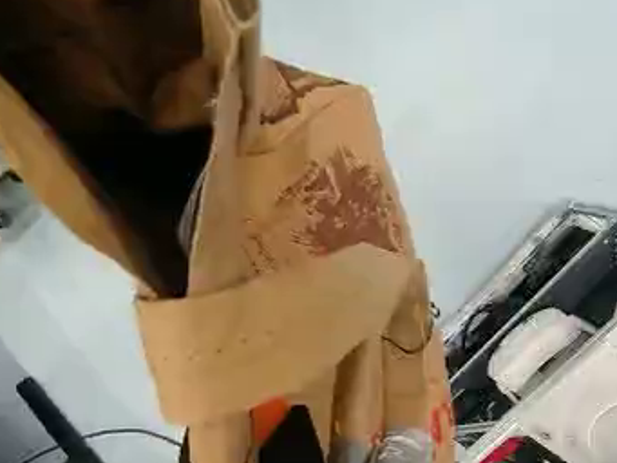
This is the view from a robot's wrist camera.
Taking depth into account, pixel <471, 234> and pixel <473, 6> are 20.2 inches apart.
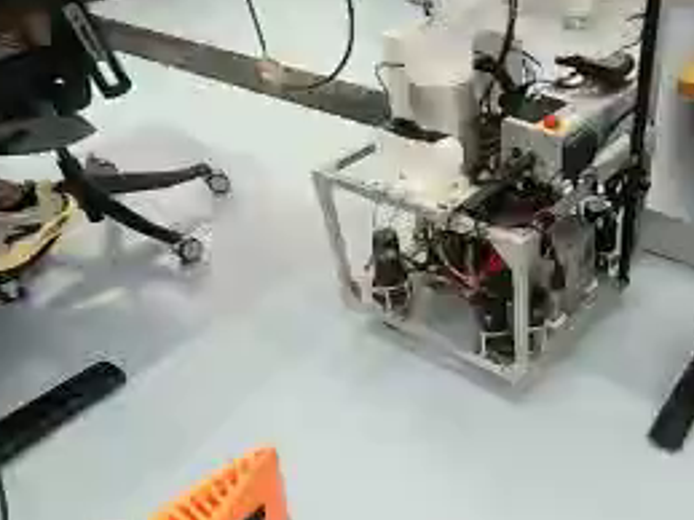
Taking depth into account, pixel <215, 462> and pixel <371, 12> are 113.4 inches apart.
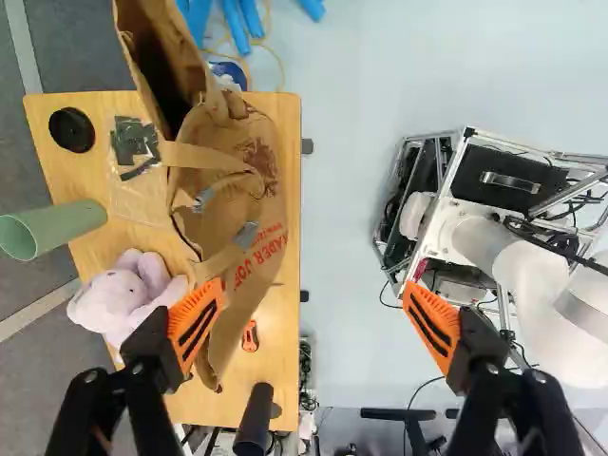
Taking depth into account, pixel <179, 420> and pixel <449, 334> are 43.0 inches apart.
